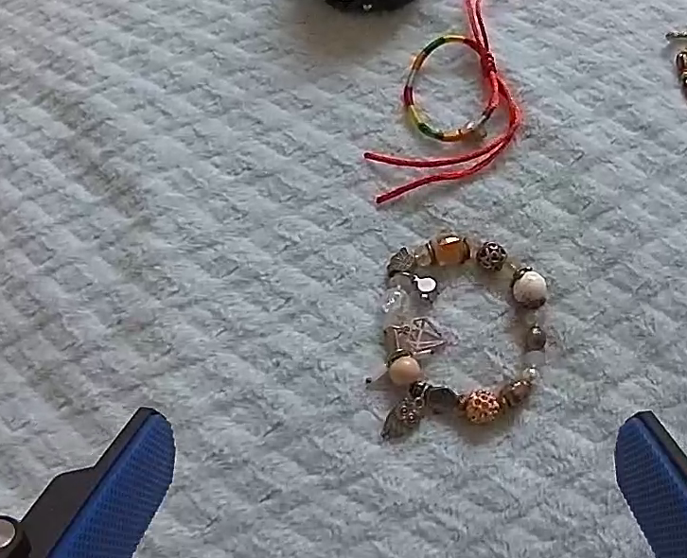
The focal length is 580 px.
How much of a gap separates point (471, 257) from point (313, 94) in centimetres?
9.6

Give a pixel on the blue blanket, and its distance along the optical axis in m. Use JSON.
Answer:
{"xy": [18, 191], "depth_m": 0.218}

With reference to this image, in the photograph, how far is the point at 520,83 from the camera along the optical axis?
23.2 centimetres

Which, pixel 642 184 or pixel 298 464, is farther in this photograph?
pixel 642 184

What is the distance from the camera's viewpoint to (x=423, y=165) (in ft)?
0.711

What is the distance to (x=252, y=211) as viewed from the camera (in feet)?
0.698

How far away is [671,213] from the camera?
0.209 m

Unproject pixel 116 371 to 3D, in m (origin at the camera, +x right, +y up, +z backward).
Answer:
(-0.079, -0.032, -0.189)

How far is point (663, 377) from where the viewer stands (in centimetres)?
18.4

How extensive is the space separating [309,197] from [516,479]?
0.124 meters

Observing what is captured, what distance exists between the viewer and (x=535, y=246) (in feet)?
0.673

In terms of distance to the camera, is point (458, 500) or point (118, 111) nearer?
point (458, 500)

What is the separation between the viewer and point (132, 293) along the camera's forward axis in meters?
0.199

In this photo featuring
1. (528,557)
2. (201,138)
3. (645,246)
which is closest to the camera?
(528,557)

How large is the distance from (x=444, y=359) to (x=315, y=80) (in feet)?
0.424

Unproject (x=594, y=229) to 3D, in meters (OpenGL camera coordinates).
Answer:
(0.096, 0.019, -0.207)

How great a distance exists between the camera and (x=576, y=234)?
8.13 inches

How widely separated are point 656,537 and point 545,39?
0.230 metres

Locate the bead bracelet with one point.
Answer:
[465,335]
